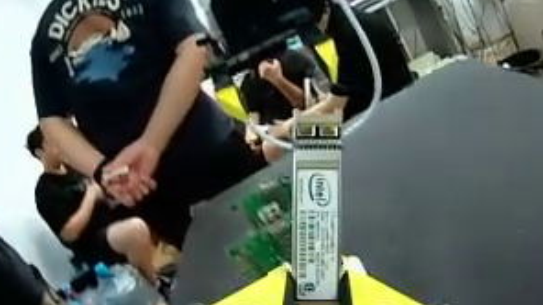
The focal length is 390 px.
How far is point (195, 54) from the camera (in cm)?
86.8
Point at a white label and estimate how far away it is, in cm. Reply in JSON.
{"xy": [316, 228], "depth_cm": 11.1}
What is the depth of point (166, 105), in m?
0.841
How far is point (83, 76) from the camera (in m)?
0.836
